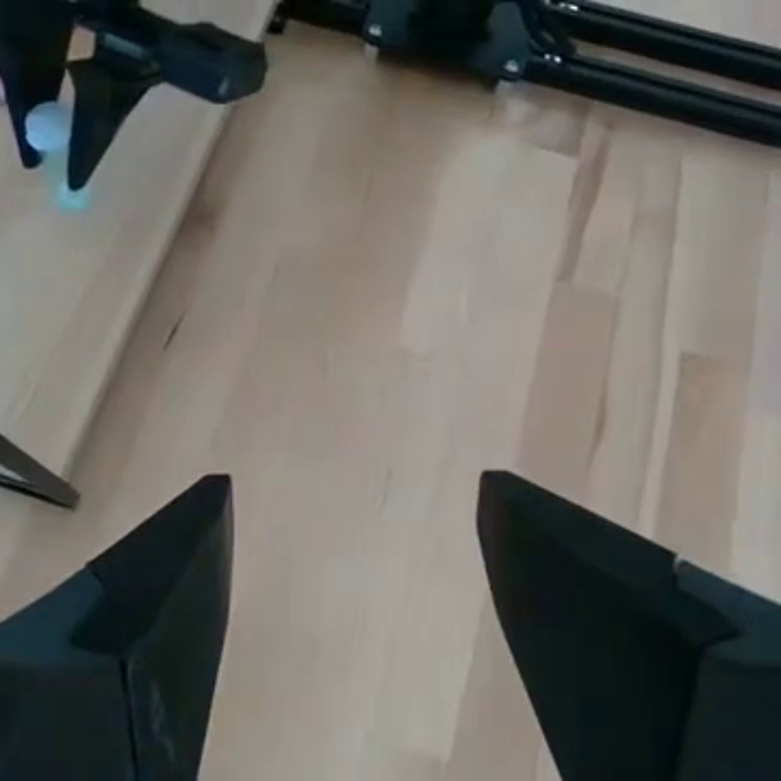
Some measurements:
To find the white-capped bottle at (50, 120) in a copy of this photo flipped top-to-bottom, should you look on the right or left?
left
To grab the white-capped bottle at (50, 120), should the gripper move toward the right or left side of the image?
left
